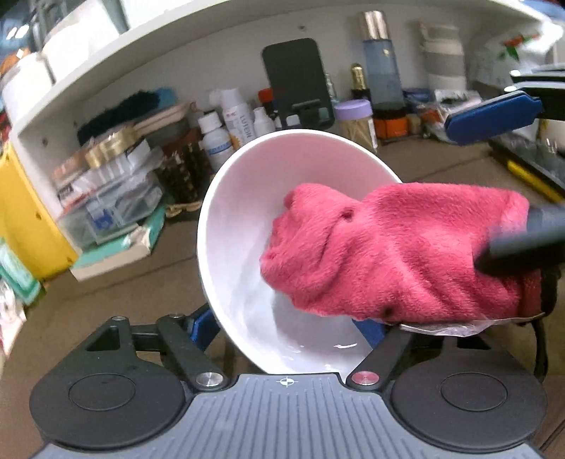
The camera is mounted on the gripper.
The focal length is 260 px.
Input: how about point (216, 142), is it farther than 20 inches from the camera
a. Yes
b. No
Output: b
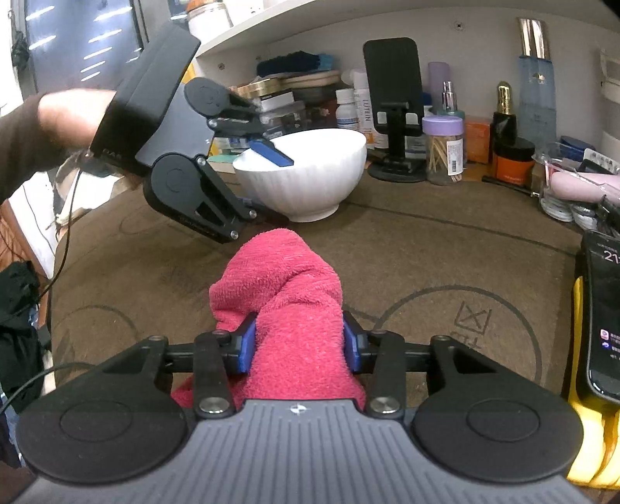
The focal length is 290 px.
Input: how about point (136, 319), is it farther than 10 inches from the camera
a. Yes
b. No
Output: b
